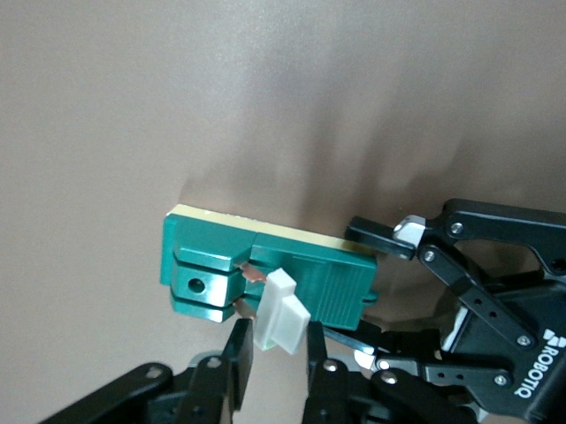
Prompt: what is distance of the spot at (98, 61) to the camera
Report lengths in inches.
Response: 7.2

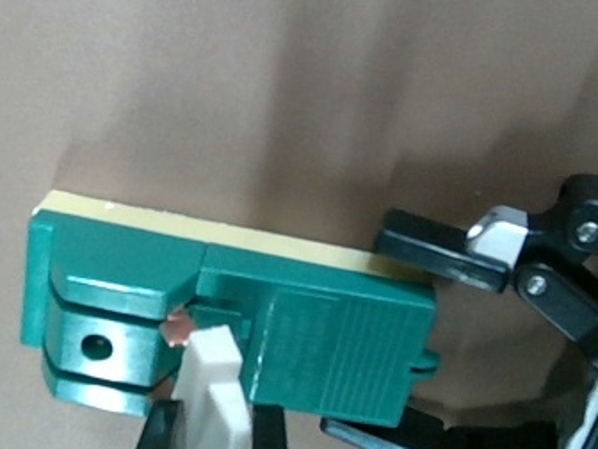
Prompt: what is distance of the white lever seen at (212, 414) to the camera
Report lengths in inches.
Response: 6.2

